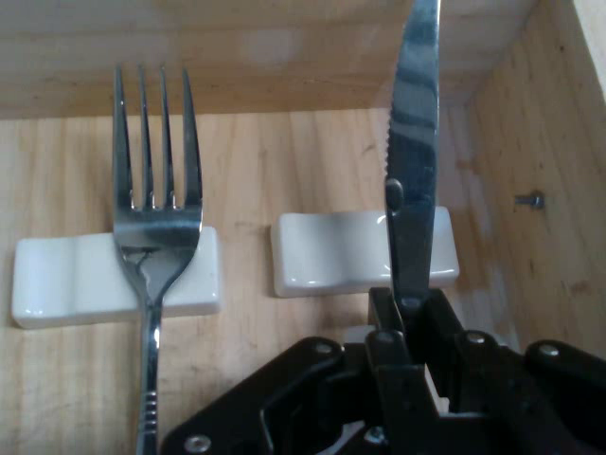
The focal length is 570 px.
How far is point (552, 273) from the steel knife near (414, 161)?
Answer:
Taking depth into account, point (552, 273) and the steel knife near (414, 161) are 0.091 m apart.
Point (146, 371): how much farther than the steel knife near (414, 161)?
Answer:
In this image, point (146, 371) is behind the steel knife near (414, 161) by roughly 0.050 m.
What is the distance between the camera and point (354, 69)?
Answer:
The distance between the lens and point (354, 69) is 0.247 m.
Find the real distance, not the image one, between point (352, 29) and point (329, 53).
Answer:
In the real scene, point (352, 29) and point (329, 53) are separated by 0.015 m, point to point.
